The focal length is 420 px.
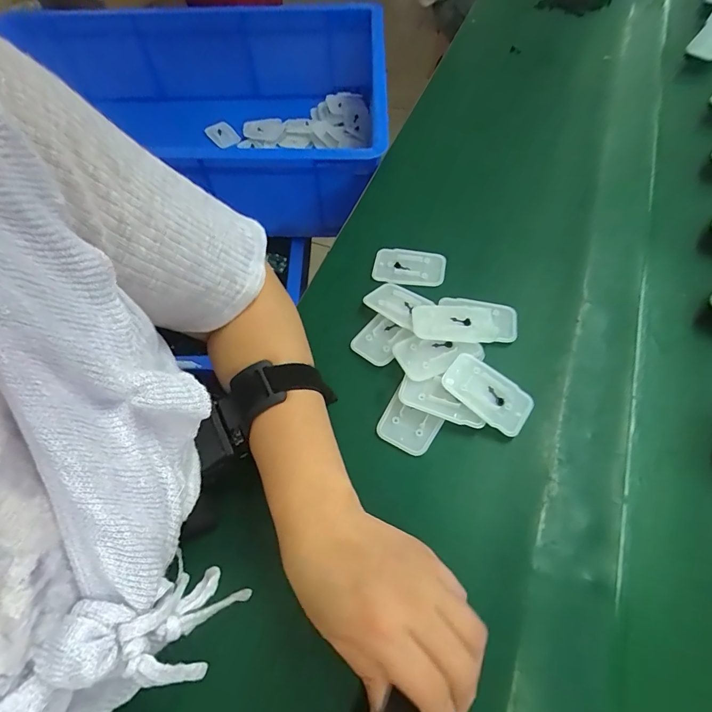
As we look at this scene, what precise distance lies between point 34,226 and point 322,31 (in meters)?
0.691

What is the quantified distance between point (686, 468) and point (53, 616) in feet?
1.257

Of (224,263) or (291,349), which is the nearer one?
(224,263)

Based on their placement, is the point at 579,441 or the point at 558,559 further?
the point at 579,441

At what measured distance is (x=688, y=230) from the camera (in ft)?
1.359

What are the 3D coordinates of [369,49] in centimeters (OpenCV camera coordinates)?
(2.0, -46.8, 63.8)

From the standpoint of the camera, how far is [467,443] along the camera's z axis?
315 millimetres

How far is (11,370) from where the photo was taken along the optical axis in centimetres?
13.4

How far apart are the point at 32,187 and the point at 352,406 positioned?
0.800 ft

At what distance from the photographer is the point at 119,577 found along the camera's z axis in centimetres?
15.9

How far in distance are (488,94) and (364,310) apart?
0.513 metres

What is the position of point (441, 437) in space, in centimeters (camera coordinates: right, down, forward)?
(6.5, 6.2, 32.0)

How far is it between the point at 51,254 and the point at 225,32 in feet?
2.396

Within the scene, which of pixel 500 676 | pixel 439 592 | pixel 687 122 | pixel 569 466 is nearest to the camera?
pixel 439 592

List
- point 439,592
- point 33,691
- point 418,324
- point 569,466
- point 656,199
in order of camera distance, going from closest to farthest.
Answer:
point 33,691 → point 439,592 → point 569,466 → point 418,324 → point 656,199

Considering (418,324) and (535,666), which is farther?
(418,324)

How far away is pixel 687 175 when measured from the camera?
17.64 inches

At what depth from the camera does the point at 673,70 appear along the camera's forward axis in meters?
0.525

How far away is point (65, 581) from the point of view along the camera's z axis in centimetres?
15.9

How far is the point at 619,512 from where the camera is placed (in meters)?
0.280

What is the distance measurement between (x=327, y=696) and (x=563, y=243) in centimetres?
44.3

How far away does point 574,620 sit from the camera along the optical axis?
26.2 cm

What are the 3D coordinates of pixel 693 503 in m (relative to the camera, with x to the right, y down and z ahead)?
(0.236, 0.103, 0.293)
